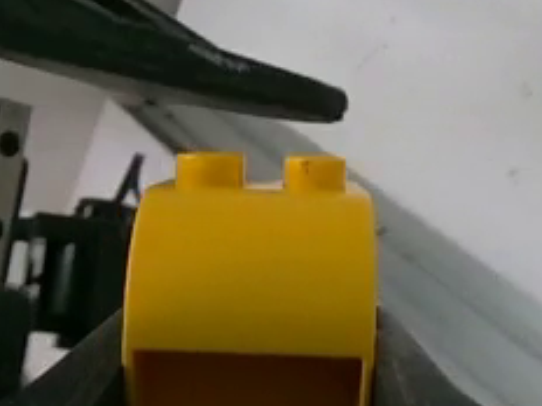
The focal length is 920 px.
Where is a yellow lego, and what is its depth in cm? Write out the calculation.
Location: (248, 358)
Edge pixels: (125, 357), (373, 364)
Apparent span = √((373 − 125)² + (364 − 357)²) = 248 px
Physical span ≈ 3.2 cm
Depth = focal length × physical span ÷ apparent span = 920 × 3.2 ÷ 248 = 11.9 cm
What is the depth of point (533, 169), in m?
0.432
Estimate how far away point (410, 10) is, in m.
0.525
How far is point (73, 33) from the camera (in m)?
0.155
